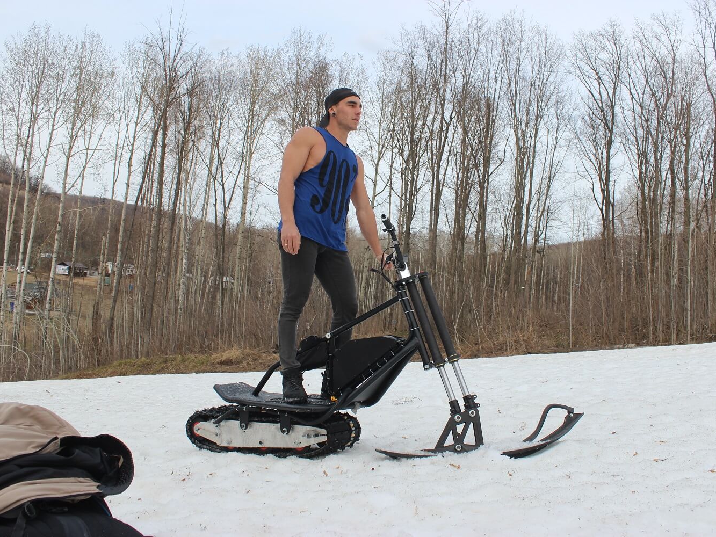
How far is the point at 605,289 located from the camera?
9656 millimetres

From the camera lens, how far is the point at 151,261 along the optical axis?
1217 centimetres

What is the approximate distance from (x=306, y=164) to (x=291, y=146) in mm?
125

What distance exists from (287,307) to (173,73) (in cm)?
1114

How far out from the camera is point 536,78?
17.9 metres

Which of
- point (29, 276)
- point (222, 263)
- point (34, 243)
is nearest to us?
point (222, 263)

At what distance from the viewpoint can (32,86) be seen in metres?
16.7

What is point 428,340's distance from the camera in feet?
8.56

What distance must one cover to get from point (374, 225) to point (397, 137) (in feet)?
43.9

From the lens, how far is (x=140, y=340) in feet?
36.7

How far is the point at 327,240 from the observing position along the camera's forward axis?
2824 mm

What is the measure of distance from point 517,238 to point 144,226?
11953mm

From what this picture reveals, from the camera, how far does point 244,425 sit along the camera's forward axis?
278 cm

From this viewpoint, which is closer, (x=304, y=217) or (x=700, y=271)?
(x=304, y=217)

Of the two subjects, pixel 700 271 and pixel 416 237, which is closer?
pixel 700 271

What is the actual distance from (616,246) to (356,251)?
21.1 metres

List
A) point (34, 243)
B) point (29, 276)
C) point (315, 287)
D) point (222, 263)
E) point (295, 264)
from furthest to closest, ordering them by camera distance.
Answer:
point (29, 276) > point (34, 243) > point (222, 263) > point (315, 287) > point (295, 264)

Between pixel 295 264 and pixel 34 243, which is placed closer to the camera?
pixel 295 264

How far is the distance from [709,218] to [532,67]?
30.3ft

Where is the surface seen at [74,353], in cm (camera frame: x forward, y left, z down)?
(1102, 597, 179)

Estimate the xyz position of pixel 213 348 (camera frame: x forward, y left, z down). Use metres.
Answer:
(11.15, 3.10, 1.72)

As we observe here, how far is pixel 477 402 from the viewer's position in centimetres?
418

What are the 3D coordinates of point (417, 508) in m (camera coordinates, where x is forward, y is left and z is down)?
(1.86, -0.22, 0.87)
